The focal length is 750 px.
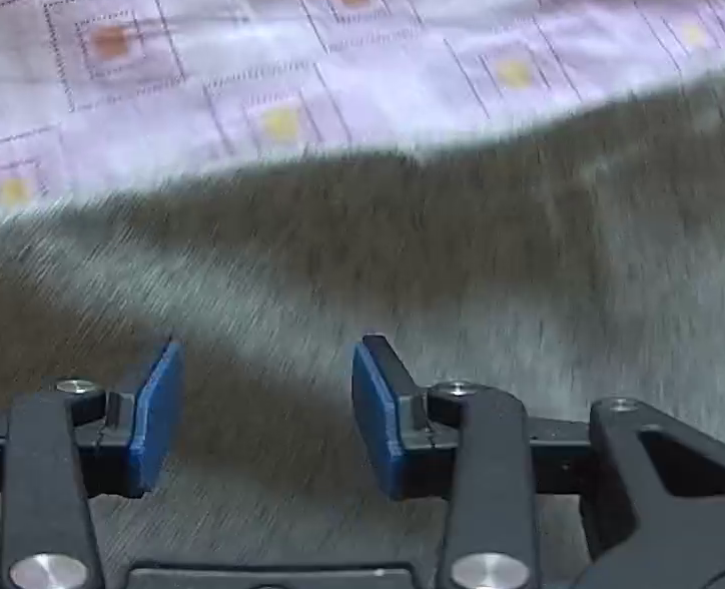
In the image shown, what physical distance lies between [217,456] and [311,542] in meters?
0.033

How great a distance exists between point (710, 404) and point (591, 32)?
0.433ft

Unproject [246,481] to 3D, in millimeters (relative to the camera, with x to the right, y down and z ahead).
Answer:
(-28, 47, 183)

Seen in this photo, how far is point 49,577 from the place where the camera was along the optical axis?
6.2 cm

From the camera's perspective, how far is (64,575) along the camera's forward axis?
0.063 meters

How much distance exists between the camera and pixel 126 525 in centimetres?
17.7

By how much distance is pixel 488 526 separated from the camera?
0.075 m

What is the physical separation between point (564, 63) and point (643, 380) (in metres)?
0.108

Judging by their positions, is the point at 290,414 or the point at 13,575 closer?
the point at 13,575

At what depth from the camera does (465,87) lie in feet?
0.757

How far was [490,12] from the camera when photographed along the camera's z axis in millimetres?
242

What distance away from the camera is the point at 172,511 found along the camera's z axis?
180mm

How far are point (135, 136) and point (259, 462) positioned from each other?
10.0 cm

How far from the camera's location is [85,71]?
0.213 metres

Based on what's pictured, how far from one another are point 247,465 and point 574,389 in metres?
0.090

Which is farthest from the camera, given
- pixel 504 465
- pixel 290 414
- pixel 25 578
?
pixel 290 414

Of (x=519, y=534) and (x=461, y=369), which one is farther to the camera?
(x=461, y=369)

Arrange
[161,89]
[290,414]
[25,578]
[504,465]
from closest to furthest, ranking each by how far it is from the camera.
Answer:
[25,578] → [504,465] → [290,414] → [161,89]

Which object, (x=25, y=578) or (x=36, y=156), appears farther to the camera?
(x=36, y=156)

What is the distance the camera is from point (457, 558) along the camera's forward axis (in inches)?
2.74

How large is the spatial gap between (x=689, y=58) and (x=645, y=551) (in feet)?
0.759

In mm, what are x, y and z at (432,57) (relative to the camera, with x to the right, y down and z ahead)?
(23, -75, 233)

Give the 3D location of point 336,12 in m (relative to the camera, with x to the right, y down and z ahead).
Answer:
(-0.007, -0.091, 0.232)
